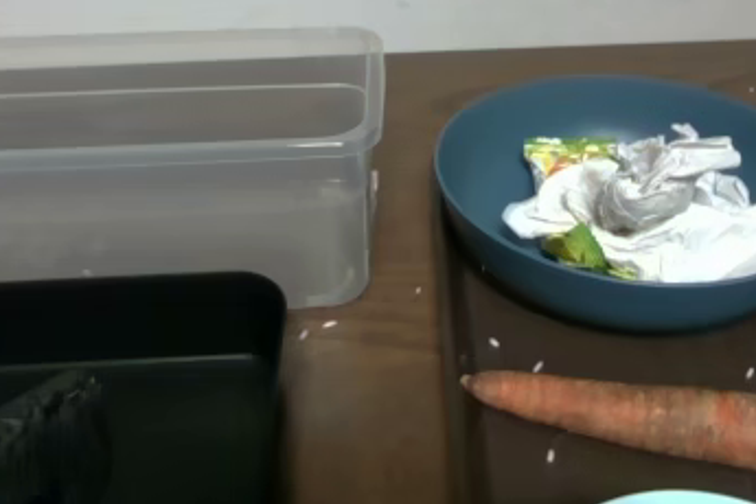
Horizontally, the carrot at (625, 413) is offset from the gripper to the right.
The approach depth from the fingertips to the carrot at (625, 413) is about 5.0 in.
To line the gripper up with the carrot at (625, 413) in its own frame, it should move 2.9 in to the right and 5.2 in down.
